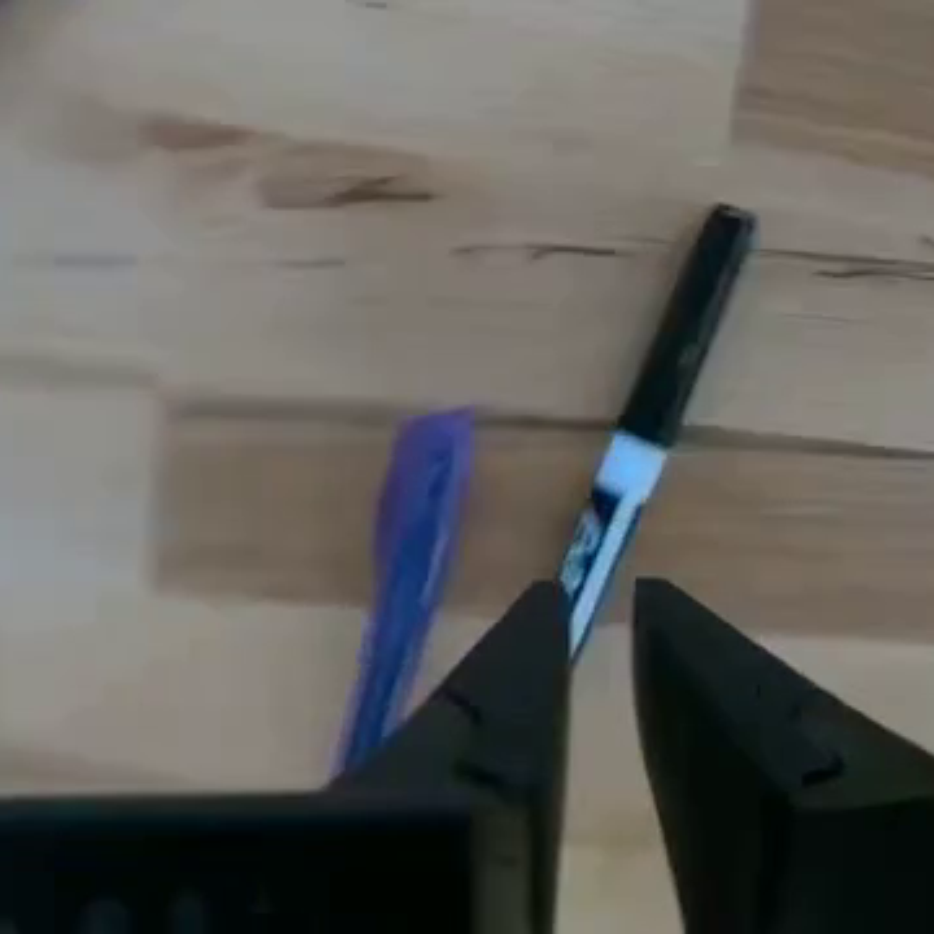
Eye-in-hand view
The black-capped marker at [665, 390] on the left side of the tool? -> no
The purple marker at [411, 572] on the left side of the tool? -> yes
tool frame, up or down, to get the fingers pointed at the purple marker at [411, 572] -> It's down.
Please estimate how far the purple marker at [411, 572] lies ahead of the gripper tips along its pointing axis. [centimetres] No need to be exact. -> 5 cm or so.
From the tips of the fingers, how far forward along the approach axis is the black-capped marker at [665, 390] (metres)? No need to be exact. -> Something like 0.06 m.
